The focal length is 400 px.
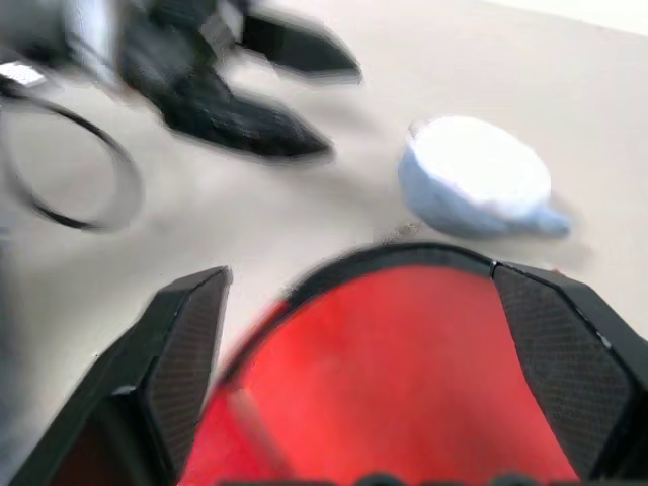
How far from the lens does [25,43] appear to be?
0.189 metres

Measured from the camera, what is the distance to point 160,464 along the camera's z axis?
0.065m

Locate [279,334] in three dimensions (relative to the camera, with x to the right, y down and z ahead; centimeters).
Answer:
(-2.0, 5.0, 21.3)

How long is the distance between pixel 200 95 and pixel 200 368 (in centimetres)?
13.0

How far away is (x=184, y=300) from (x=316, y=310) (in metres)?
0.147

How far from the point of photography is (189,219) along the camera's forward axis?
0.275 meters

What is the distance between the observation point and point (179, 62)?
0.178 meters

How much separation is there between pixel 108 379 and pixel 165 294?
0.022 meters

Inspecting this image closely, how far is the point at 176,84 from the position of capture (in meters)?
0.174

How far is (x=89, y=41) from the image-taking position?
0.183m

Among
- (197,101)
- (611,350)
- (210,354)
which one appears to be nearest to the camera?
(611,350)

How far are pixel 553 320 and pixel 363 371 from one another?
125 millimetres

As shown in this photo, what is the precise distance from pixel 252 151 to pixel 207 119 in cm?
2.3

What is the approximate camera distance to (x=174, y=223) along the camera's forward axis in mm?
272

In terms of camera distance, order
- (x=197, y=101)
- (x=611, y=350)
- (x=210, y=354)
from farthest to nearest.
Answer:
1. (x=197, y=101)
2. (x=210, y=354)
3. (x=611, y=350)

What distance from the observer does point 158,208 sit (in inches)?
11.03

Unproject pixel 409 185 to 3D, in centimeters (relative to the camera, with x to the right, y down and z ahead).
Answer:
(6.3, -3.8, 27.2)

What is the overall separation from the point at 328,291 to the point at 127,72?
14.8 cm

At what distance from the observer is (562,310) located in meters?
0.074

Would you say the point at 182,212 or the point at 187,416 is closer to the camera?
the point at 187,416

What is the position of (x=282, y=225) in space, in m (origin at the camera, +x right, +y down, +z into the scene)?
(-0.023, -0.011, 0.271)

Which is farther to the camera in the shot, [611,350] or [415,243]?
[415,243]

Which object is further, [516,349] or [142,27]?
[142,27]
